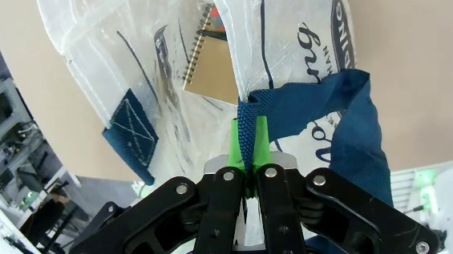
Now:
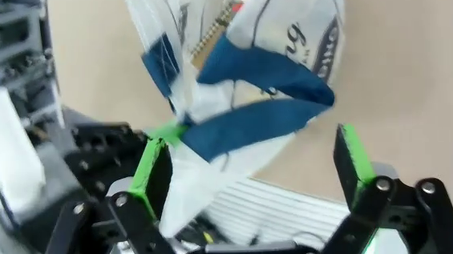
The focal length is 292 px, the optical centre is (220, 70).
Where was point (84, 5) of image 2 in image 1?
[48, 65]
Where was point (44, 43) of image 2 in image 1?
[28, 113]
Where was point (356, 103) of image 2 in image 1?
[380, 67]
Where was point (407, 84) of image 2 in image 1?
[427, 27]
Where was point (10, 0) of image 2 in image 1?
out of view
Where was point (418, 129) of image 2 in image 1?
[451, 69]
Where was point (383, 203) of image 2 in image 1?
on the gripper
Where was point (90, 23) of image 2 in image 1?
[61, 83]
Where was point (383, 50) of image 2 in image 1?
[392, 0]
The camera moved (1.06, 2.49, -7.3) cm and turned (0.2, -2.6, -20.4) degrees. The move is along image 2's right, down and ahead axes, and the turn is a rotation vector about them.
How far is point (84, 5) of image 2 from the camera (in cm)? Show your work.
Same point in image 1: (48, 65)
Lens distortion: too large to triangulate
Depth by eye ≈ 61.1 cm
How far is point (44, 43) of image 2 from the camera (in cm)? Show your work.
Same point in image 1: (28, 113)
Lens distortion: too large to triangulate
Depth by eye ≈ 212.0 cm
